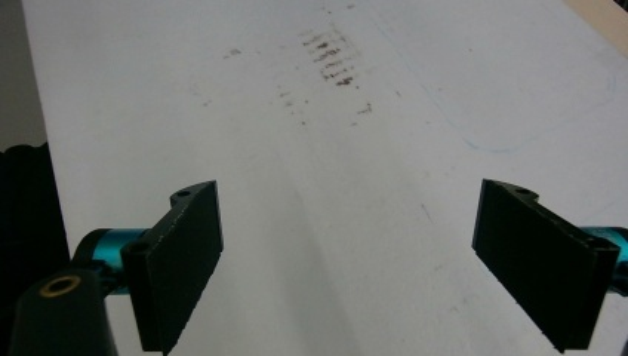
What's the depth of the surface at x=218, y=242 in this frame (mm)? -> Estimated at 102 mm.
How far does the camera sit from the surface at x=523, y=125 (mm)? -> 272 mm or so.
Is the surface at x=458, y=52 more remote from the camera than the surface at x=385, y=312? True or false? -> true
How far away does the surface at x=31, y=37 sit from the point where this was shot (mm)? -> Somewhere near 286 mm.
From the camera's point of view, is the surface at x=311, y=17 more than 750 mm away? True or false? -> false
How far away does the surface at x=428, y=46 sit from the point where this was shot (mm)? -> Estimated at 303 mm.
